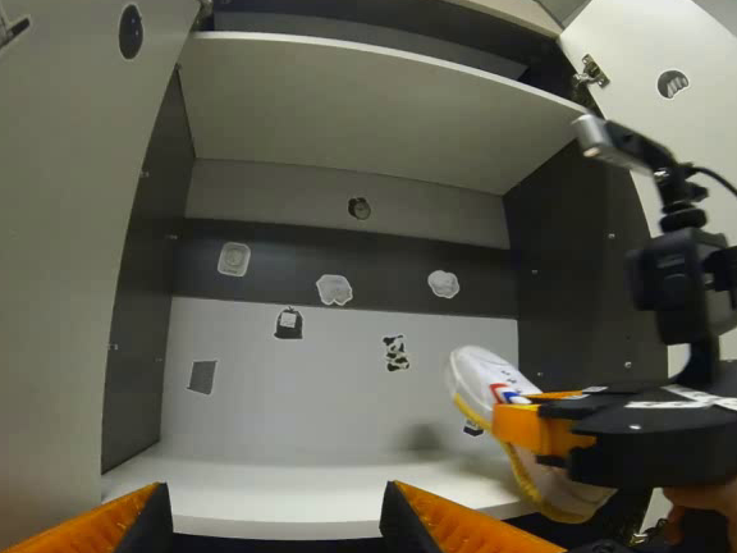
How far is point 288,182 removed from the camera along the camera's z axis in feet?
1.76

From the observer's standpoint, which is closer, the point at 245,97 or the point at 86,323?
the point at 86,323

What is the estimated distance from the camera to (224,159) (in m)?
0.52

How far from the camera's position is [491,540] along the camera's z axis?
0.09 m

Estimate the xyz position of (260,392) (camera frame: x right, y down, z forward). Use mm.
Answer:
(-124, 155, 451)

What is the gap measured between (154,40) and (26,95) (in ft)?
0.52

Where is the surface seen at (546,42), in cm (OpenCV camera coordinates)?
(28.6, -38.4, 46.6)

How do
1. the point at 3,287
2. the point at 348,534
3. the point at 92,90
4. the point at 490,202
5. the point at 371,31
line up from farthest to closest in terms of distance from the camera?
the point at 490,202, the point at 371,31, the point at 348,534, the point at 92,90, the point at 3,287

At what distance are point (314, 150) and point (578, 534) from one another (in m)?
0.64

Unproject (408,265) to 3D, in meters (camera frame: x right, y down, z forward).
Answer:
(0.055, -0.017, 0.553)

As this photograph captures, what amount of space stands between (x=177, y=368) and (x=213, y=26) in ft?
1.67

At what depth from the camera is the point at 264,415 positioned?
443 mm

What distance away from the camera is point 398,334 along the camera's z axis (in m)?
0.52

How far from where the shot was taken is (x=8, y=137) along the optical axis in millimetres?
86

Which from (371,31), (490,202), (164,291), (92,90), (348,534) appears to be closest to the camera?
(92,90)

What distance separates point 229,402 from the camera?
0.43 meters

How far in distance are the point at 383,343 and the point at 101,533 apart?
444 mm

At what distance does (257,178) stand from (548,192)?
0.40 m

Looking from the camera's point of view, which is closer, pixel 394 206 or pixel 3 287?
pixel 3 287

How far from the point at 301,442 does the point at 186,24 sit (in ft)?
1.69

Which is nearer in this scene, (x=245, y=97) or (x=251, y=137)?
(x=245, y=97)

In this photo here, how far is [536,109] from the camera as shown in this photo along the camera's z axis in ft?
1.39

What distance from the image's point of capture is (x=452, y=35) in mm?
481
